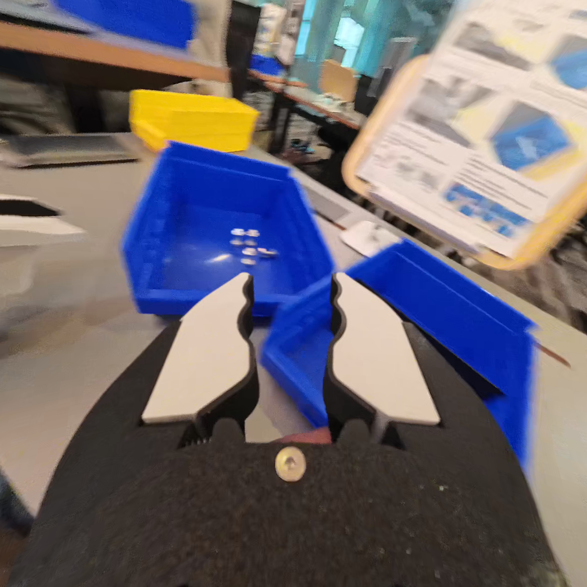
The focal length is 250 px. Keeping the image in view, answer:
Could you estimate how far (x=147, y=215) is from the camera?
0.912 ft

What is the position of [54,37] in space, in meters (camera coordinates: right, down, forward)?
(-0.429, -0.459, 0.441)

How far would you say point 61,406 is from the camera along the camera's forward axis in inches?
8.23

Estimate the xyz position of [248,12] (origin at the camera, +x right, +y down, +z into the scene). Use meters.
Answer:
(-0.218, -1.347, 1.181)

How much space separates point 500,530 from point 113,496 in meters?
0.069

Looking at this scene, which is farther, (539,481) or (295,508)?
(539,481)

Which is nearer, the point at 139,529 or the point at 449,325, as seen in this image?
the point at 139,529

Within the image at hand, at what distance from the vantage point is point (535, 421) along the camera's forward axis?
34.3cm

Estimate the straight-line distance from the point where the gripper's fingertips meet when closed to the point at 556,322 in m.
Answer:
0.733

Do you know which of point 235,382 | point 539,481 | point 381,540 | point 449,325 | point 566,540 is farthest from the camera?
point 449,325

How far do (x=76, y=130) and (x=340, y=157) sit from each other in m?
2.223

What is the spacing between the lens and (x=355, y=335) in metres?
0.086

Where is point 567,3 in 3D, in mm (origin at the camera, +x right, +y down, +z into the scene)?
(406, -429, 364)

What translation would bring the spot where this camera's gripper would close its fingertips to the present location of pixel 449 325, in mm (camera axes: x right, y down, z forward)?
(248, 61, 247)

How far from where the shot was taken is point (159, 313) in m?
0.269

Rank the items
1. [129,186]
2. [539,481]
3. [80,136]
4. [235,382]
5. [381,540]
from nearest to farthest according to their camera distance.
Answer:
[381,540] < [235,382] < [539,481] < [129,186] < [80,136]

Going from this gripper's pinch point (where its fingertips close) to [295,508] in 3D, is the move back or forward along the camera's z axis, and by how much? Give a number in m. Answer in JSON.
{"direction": "back", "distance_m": 0.100}

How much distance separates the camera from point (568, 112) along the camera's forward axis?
0.348m

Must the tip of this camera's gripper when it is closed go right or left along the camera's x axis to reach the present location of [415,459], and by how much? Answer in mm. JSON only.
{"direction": "right", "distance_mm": 26}

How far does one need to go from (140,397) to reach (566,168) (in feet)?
1.824

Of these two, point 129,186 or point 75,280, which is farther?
point 129,186

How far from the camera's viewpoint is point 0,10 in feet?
1.265

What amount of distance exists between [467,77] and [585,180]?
0.754 feet

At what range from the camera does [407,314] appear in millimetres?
426

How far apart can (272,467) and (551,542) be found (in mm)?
386

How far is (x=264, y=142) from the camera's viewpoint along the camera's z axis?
265.7 cm

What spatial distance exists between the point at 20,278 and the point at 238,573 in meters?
0.268
